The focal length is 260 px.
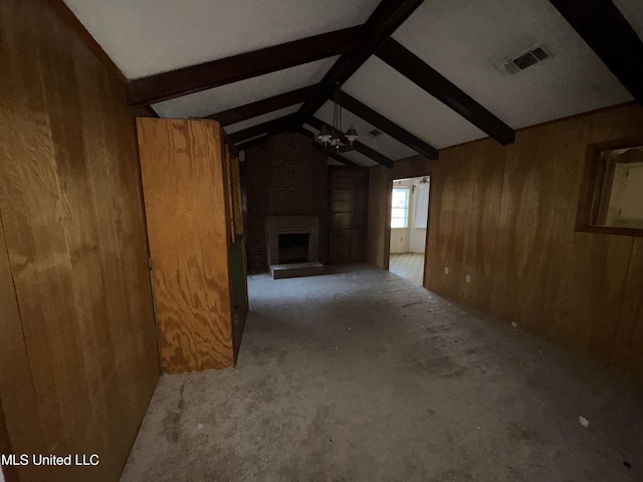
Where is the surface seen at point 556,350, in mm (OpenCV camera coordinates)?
(2321, 1088, 2619)

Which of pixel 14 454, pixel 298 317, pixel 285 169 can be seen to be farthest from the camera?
pixel 285 169

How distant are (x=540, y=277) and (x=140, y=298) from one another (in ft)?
12.3

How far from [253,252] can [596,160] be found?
17.3 feet

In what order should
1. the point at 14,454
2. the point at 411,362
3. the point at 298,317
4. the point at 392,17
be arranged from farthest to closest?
1. the point at 298,317
2. the point at 411,362
3. the point at 392,17
4. the point at 14,454

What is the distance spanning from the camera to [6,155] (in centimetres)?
83

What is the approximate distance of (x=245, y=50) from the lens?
2.04 meters

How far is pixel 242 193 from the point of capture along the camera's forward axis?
5465 millimetres

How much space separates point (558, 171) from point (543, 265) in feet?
3.19

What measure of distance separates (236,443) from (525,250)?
10.9 feet

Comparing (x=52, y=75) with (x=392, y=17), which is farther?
(x=392, y=17)

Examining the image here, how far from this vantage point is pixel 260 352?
2.59m

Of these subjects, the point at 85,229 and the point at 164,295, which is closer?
the point at 85,229

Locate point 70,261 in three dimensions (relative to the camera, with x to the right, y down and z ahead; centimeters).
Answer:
(-106, 9, 112)

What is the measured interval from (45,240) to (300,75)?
2.81m

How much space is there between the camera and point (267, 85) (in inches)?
113

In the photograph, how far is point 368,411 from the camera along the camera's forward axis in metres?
1.86

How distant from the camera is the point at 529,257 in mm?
2928

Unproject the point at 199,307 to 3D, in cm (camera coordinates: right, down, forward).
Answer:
(-102, 56, 221)

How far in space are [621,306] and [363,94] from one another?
3447 millimetres

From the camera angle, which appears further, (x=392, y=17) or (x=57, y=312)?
(x=392, y=17)

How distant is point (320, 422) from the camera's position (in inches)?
69.5

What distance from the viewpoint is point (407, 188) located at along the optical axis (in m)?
7.74
